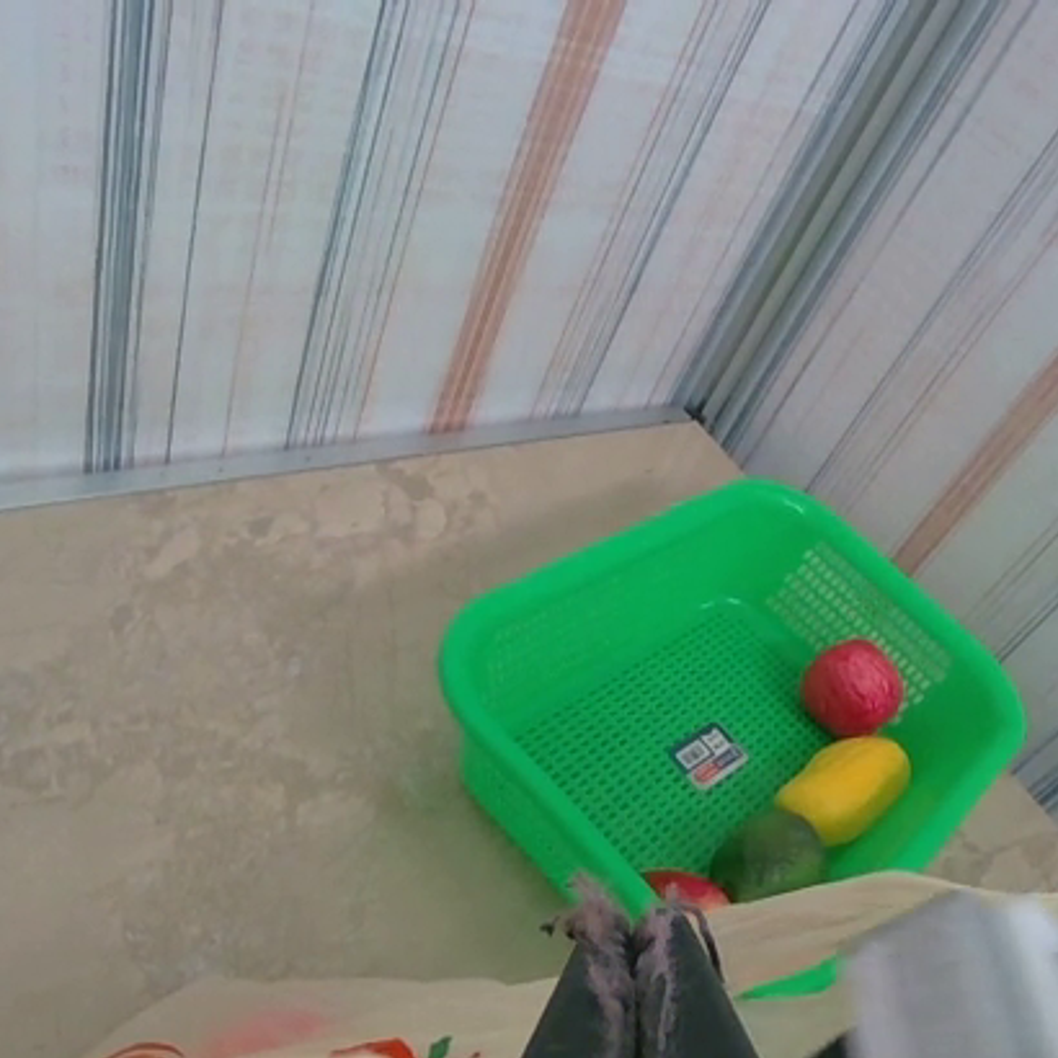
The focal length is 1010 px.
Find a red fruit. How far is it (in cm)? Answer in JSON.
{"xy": [850, 685], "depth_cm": 69.1}
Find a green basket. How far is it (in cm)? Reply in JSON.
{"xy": [677, 630], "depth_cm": 73.1}
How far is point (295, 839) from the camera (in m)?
0.517
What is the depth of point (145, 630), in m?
0.563
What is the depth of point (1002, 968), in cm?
14.8
